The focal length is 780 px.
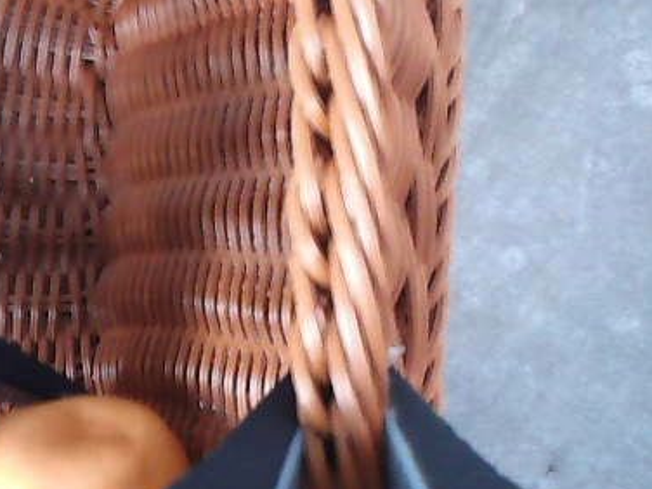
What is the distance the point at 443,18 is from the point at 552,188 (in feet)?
0.57

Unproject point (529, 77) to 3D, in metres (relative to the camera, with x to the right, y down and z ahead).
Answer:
(0.087, -0.072, 0.331)

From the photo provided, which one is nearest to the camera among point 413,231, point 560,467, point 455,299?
point 413,231

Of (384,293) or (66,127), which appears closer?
(384,293)

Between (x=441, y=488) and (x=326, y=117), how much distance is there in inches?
2.03

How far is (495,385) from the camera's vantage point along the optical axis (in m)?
0.32

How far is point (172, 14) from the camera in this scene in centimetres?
26.5

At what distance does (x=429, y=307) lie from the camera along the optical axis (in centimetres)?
16.3

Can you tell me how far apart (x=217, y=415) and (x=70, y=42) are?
5.74 inches

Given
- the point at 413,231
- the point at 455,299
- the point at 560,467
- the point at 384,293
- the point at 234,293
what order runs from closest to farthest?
the point at 384,293 < the point at 413,231 < the point at 234,293 < the point at 560,467 < the point at 455,299

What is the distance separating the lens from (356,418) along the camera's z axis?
10.4 centimetres

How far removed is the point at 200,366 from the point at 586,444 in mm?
162

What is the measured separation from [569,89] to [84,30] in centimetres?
19.3

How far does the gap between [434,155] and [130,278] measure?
133 millimetres

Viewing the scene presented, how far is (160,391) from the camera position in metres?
0.23

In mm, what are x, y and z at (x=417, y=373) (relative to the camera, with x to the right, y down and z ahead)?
(18, 26, 155)

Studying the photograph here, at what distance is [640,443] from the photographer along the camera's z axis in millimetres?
294

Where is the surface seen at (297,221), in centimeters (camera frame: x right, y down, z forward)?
(-0.4, -0.3, 10.8)

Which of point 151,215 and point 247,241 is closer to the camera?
point 247,241

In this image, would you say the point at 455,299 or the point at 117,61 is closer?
the point at 117,61

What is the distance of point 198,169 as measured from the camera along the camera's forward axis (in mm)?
249

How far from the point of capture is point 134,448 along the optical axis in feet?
0.67

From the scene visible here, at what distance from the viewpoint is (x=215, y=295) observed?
228 mm
